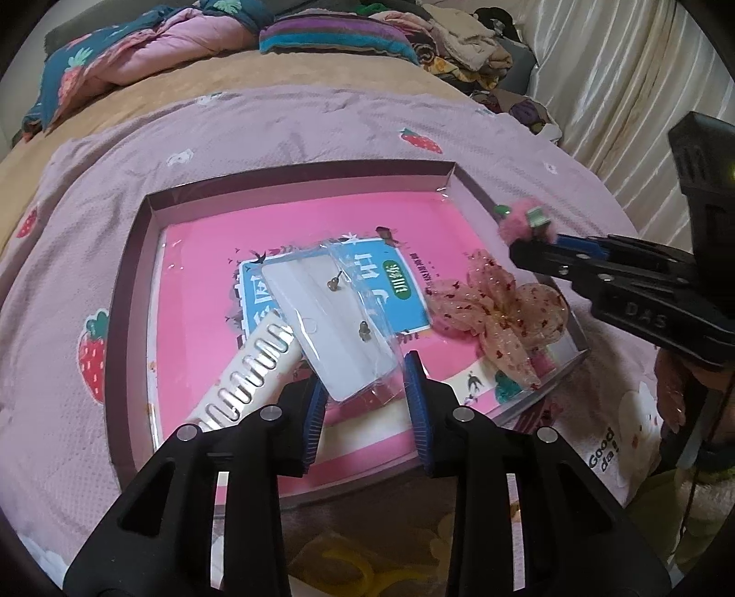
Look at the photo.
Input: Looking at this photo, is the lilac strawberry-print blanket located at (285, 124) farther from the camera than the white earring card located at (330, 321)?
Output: yes
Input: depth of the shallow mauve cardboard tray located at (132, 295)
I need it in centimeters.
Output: 14.1 centimeters
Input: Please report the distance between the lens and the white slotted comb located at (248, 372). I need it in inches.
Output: 4.6 inches
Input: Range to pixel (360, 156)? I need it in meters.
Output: 0.292 meters
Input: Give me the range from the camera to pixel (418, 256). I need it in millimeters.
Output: 224 millimeters
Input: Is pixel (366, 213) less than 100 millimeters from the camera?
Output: no
